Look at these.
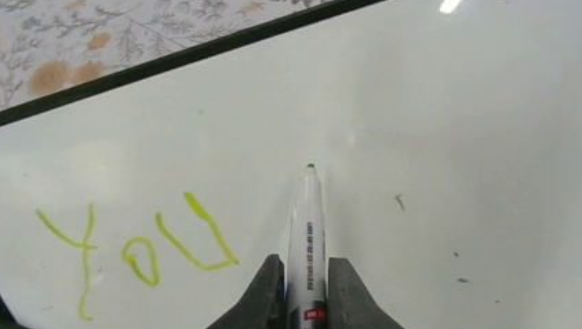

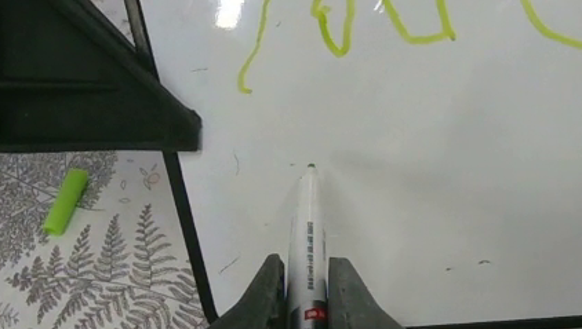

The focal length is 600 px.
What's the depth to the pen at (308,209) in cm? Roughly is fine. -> 18
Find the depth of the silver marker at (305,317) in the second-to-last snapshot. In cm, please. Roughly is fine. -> 12
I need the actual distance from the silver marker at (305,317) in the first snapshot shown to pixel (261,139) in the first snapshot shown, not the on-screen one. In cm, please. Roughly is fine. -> 13
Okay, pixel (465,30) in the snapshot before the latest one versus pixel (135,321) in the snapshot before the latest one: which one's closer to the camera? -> pixel (465,30) in the snapshot before the latest one
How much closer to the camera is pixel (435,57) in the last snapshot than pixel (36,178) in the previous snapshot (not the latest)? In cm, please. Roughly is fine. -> 4
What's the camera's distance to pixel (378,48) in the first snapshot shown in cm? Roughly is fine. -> 23
